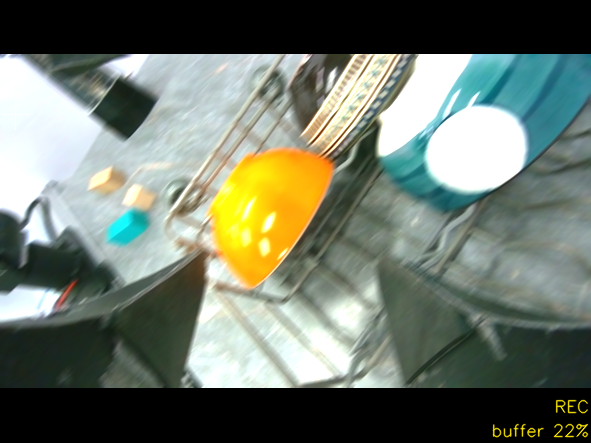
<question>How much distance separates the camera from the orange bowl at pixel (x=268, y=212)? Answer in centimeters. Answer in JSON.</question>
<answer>{"estimate_cm": 19.0}</answer>
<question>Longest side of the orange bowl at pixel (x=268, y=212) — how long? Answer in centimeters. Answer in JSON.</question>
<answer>{"estimate_cm": 9.7}</answer>
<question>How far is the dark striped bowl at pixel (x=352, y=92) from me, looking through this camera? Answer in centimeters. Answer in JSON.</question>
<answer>{"estimate_cm": 19.2}</answer>
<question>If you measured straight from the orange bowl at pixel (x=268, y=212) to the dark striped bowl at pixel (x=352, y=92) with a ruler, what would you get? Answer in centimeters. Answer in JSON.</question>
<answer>{"estimate_cm": 9.4}</answer>
